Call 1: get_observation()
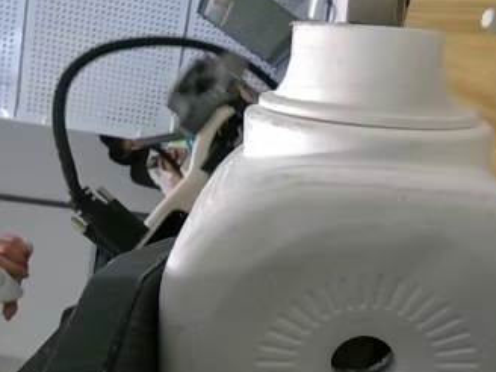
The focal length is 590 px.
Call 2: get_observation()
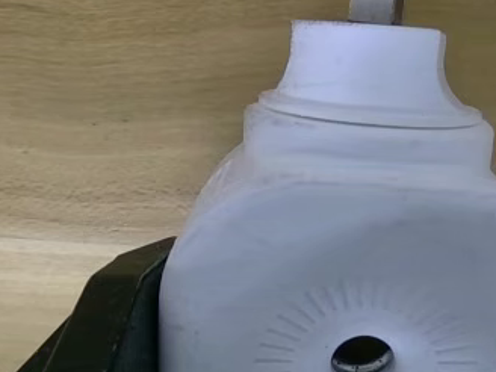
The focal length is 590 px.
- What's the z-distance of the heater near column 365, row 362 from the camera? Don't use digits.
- three inches
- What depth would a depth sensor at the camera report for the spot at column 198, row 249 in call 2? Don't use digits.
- three inches
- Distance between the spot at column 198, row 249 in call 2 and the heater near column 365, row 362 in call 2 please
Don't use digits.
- one inch
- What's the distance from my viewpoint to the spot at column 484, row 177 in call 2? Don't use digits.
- three inches
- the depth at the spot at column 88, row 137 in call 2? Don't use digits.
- five inches
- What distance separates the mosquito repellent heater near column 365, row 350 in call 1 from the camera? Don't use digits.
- three inches
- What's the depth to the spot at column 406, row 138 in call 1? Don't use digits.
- three inches
